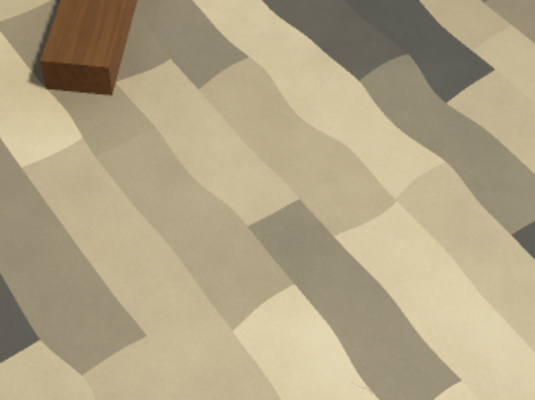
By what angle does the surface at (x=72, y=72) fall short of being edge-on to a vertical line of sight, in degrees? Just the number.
1
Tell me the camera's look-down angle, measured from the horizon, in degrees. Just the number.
55
